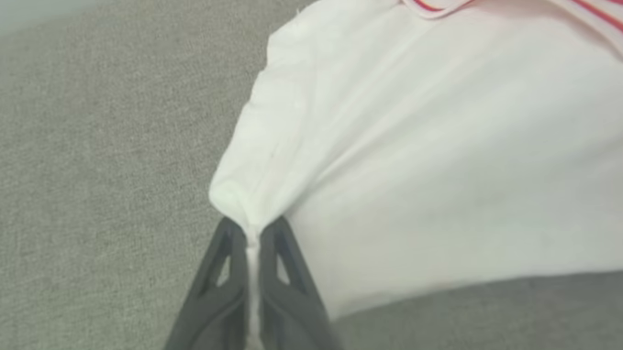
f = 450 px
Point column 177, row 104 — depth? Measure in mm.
approximately 220 mm
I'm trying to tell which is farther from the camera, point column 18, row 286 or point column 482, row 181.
point column 18, row 286
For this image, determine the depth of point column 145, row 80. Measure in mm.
approximately 235 mm
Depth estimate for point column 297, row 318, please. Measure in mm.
approximately 74 mm
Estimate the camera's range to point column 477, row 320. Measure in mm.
approximately 151 mm
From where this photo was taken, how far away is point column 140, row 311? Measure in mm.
approximately 163 mm
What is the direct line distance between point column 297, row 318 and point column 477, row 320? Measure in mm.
approximately 98 mm
